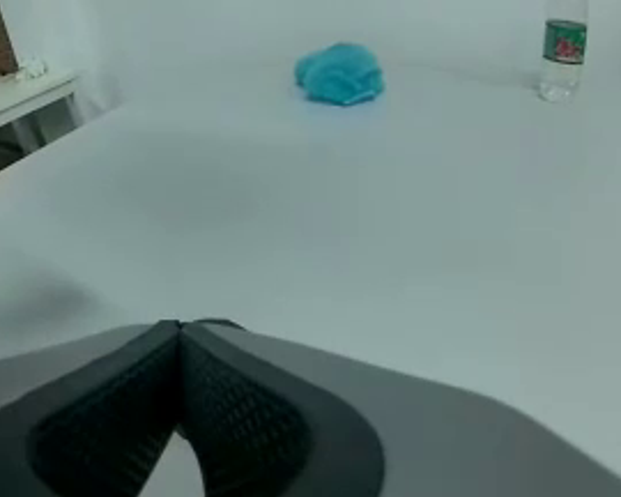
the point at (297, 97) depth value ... 57.9 cm
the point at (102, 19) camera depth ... 99.1 cm
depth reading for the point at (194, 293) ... 26.7 cm
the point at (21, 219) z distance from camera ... 32.4 cm
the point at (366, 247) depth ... 30.5 cm
